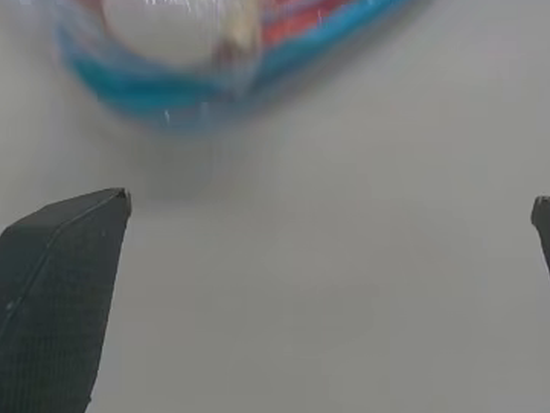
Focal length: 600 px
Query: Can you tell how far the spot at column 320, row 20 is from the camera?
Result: Looks like 21.8 cm.
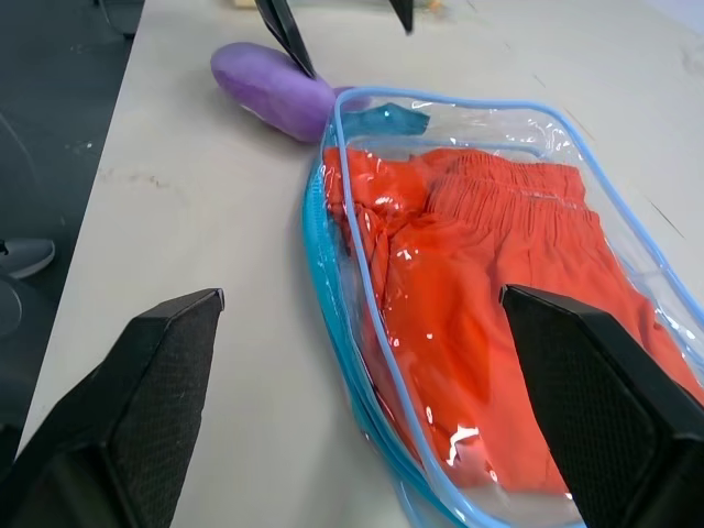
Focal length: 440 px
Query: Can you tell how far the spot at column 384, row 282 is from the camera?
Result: Looks like 20.1 cm.
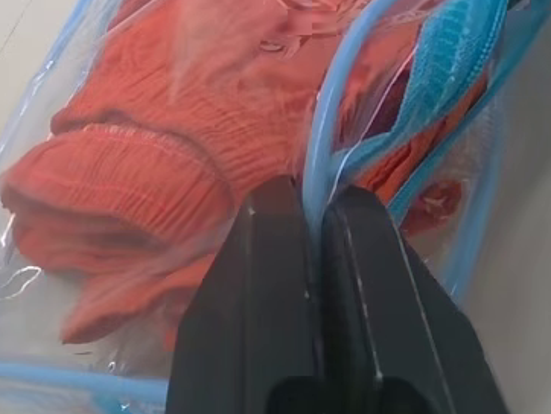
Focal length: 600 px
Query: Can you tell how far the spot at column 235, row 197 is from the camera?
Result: Looks like 11.3 cm.
